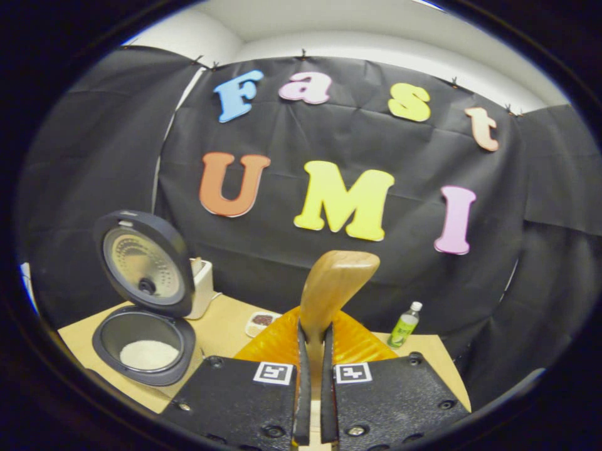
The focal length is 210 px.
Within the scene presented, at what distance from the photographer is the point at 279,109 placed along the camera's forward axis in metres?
0.752

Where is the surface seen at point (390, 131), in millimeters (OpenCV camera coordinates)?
(359, -443, 687)

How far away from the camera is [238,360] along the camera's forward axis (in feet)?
0.207

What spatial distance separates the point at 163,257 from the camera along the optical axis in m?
0.278

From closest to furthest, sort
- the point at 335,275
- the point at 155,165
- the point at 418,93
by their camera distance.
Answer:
the point at 335,275 < the point at 418,93 < the point at 155,165

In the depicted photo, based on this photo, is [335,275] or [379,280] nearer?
[335,275]

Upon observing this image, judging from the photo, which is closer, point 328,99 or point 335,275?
point 335,275

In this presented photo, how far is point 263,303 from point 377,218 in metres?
0.636

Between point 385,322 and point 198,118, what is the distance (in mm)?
1414

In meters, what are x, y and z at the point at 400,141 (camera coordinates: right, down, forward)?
(0.398, -0.393, 0.685)

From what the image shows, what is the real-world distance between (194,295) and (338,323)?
0.325 meters

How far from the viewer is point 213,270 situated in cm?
85.0

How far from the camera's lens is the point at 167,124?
2.412 feet

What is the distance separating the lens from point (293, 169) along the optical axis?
30.61 inches

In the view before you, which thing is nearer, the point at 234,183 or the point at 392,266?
the point at 392,266

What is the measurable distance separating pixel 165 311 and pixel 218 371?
0.390 metres

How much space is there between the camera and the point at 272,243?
80.5cm

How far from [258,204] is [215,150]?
0.368 metres

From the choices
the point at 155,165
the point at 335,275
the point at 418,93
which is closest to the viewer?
the point at 335,275

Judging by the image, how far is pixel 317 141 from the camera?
2.471ft

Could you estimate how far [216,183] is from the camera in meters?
0.814

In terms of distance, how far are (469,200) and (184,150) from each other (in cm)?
129.9

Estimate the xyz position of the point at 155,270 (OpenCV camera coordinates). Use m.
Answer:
(-0.270, 0.090, 0.292)
